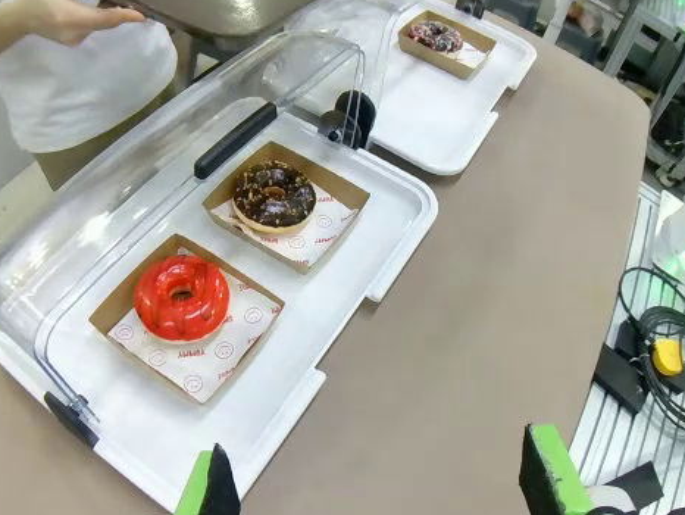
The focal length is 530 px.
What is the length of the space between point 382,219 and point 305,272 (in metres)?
0.123

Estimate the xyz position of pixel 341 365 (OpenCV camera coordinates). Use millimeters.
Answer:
(-1, 105, 514)

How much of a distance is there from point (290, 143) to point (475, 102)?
321mm

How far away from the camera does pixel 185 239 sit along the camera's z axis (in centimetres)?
52.7

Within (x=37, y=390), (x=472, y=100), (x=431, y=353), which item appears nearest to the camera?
(x=37, y=390)

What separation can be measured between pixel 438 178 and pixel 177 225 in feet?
1.100

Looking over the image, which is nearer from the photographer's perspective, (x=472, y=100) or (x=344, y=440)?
(x=344, y=440)

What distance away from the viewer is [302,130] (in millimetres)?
662

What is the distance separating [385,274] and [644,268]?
0.593 m

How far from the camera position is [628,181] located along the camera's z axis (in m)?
0.768

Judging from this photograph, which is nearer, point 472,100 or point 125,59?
point 125,59

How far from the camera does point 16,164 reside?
1.731m

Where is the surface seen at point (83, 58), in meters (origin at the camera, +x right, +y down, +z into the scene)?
(-0.349, -0.276, 0.631)

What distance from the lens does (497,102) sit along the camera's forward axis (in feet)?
2.669

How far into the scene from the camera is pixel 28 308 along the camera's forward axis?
1.015 feet

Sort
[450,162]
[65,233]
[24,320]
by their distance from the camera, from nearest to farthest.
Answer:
[24,320], [65,233], [450,162]

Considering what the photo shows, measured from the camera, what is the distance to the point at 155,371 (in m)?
0.459

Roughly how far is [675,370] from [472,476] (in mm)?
466

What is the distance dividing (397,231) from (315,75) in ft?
0.699

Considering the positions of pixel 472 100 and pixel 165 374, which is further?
pixel 472 100

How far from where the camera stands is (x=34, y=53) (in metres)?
0.582

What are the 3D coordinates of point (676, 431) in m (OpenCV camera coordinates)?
(0.523, 0.261, 0.683)

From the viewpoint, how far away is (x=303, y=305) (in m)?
0.537
